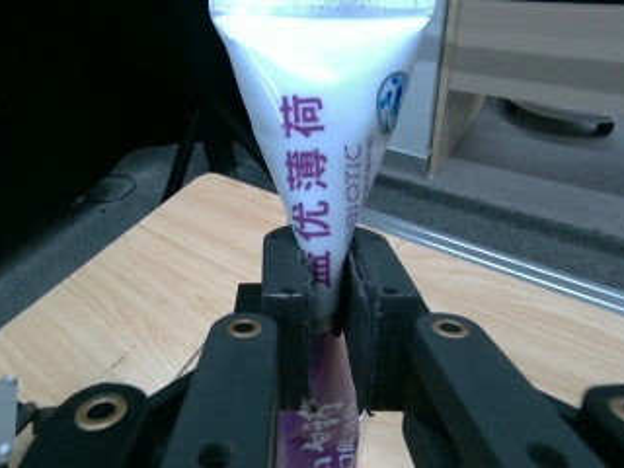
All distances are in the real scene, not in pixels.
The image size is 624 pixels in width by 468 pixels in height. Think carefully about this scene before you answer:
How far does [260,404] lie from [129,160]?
2.001 meters

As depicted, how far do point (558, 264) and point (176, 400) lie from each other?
1.359 m

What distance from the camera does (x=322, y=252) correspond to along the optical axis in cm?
8.7

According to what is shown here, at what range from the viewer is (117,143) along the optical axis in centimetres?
161.9

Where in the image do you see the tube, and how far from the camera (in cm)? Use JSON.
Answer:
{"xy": [324, 147], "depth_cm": 7.5}

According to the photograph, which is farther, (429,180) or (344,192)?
(429,180)

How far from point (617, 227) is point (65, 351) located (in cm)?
145.5

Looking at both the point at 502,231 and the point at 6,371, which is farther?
the point at 502,231

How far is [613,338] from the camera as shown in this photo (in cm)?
38.1

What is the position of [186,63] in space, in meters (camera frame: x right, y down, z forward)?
(-0.412, -0.559, 1.357)

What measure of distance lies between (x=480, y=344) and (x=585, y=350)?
0.378 metres

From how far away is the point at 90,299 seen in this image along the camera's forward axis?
45.5 cm

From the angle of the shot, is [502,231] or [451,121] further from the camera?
[451,121]

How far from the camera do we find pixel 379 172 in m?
1.600

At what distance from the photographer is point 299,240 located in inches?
3.44

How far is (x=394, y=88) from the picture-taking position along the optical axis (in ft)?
0.241

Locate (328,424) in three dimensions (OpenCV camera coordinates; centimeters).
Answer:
(0.4, 4.7, 10.5)

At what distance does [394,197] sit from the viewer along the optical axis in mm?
1505
